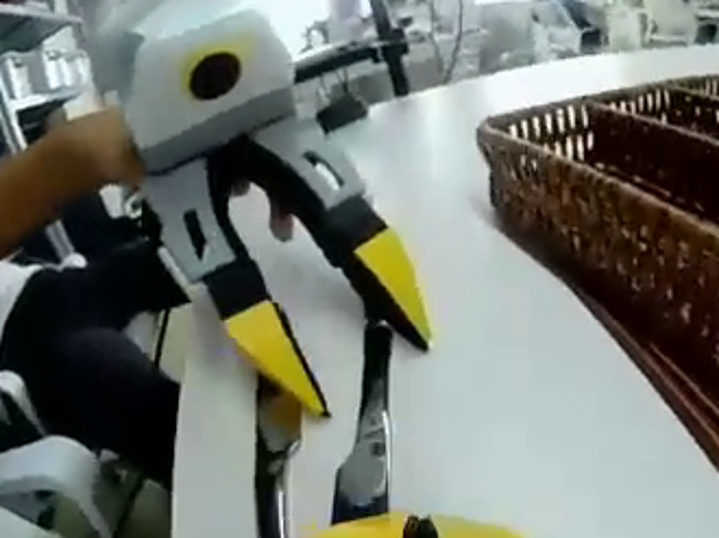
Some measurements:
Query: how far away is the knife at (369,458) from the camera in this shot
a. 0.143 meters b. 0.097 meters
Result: a
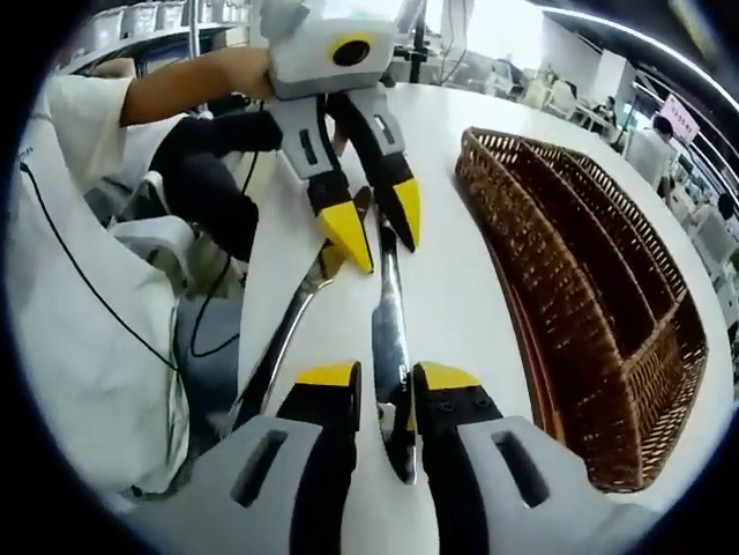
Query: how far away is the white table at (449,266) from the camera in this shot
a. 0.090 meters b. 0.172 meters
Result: b
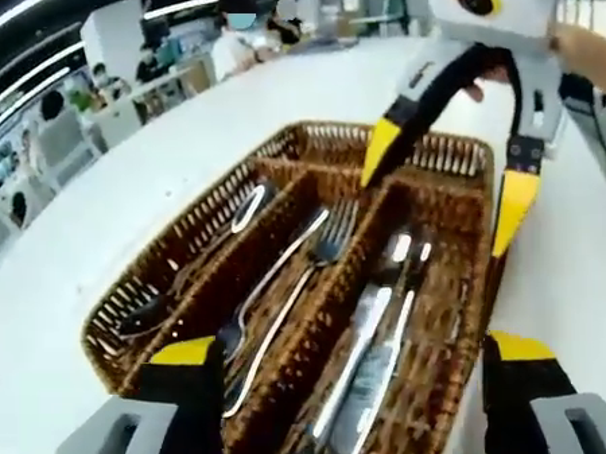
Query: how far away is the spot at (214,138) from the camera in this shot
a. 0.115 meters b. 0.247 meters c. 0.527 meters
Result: c
